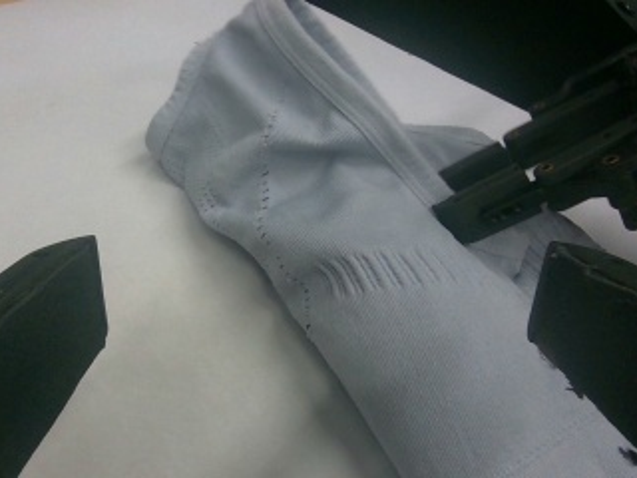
Would the spot at <10, 22> be more than 18 centimeters from the camera in this shot? Reply YES or NO.
Answer:
YES
The spot at <223, 166> and the spot at <237, 405>: distance?
Answer:
11.2 centimeters
Which one is more distant from the lens: the spot at <516, 319> or the spot at <574, 261>?
Answer:
the spot at <516, 319>
Distance between the spot at <10, 22> and the spot at <574, 261> please
Answer:
40.6 centimeters
Work out how far the spot at <428, 210> is from the camera's viewpoint.
Answer:
19.5 centimeters
So how far away from us is the spot at <223, 166> in this picture?
Answer:
21.2 centimeters
Distance, the spot at <62, 64> to the spot at <428, 210>?
Answer:
27.5 centimeters
